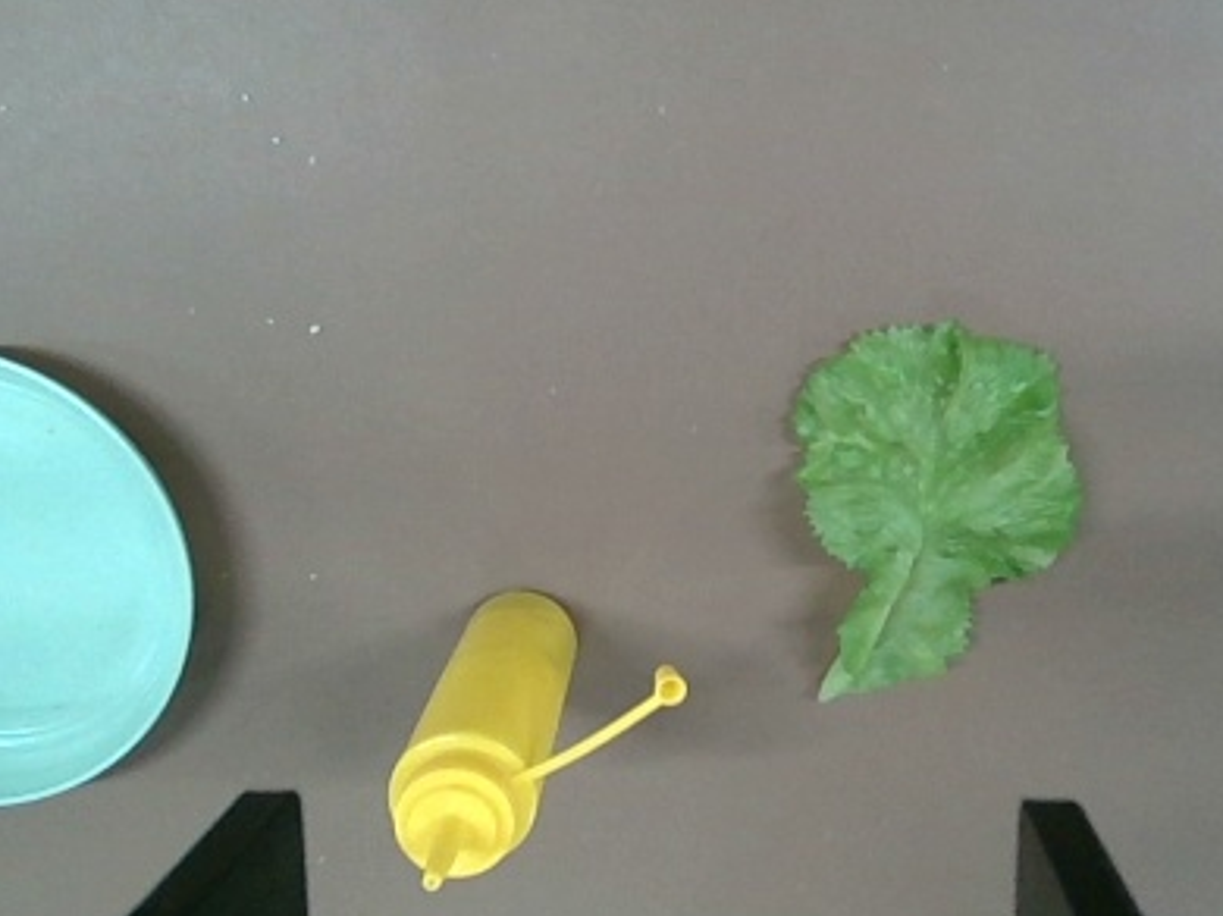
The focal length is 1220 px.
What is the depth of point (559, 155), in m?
0.486
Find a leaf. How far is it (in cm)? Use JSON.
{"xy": [939, 475], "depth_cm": 50.0}
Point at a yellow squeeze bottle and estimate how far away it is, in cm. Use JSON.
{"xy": [471, 773], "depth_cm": 37.8}
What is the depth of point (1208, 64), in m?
0.480
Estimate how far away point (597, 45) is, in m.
0.478
